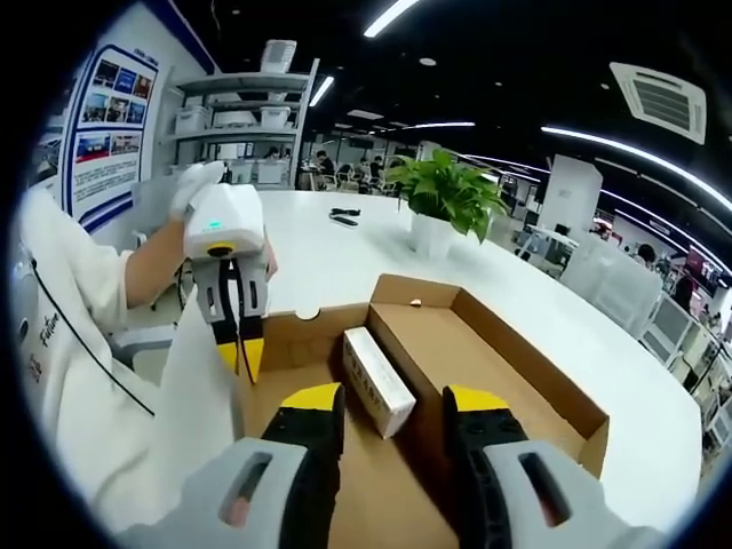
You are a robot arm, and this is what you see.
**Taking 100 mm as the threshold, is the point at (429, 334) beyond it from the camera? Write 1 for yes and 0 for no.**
1

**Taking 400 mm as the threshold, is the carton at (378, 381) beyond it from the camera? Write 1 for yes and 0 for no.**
0

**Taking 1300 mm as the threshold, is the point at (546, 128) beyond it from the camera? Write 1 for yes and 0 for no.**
1

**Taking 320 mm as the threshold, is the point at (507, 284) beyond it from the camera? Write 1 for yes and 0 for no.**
1

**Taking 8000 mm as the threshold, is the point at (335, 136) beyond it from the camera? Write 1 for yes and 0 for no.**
0

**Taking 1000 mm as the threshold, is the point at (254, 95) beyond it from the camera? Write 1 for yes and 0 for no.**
1

